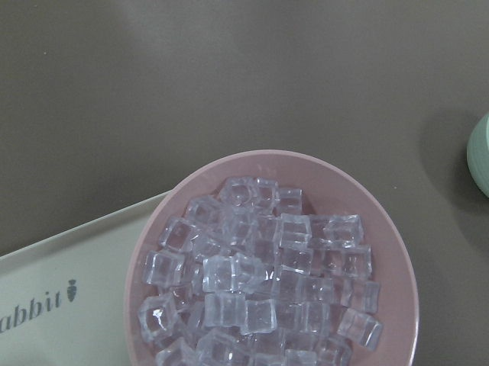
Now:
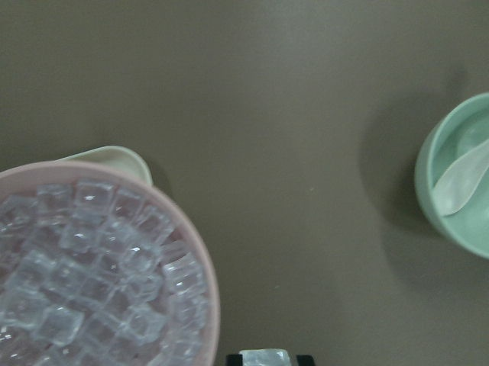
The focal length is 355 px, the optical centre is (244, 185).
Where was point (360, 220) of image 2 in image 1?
[435, 208]
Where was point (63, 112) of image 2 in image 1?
[181, 142]
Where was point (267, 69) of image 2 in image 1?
[338, 96]
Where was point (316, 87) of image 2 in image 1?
[376, 107]
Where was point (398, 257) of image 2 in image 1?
[470, 234]
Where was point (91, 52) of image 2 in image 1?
[197, 91]
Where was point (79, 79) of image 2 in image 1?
[191, 113]
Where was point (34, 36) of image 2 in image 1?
[144, 79]
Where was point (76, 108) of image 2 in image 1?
[193, 138]
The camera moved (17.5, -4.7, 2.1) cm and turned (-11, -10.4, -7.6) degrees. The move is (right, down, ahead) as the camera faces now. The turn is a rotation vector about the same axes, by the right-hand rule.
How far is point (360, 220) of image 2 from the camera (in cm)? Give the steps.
Match in image 1: (435, 208)
Lens distortion: small
With the camera's turn undone = (435, 208) rotated by (11, 10.4, 7.6) degrees = (527, 171)
Disparity in x = 527 - 360 = 167 px
Pixels from centre = 527 - 244 = 283 px
Depth = (focal length * move right - pixels from centre * move ahead) / disparity = (355 * 17.5 - 283 * 2.1) / 167 = (6212.5 - 594.3) / 167 = 5618.2 / 167 = 33.6 cm
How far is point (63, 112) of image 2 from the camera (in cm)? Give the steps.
Match in image 1: (181, 142)
Lens distortion: small
With the camera's turn undone = (181, 142) rotated by (11, 10.4, 7.6) degrees = (256, 67)
Disparity in x = 256 - 63 = 193 px
Pixels from centre = 256 - 244 = 12 px
Depth = (focal length * move right - pixels from centre * move ahead) / disparity = (355 * 17.5 - 12 * 2.1) / 193 = (6212.5 - 25.2) / 193 = 6187.3 / 193 = 32.1 cm
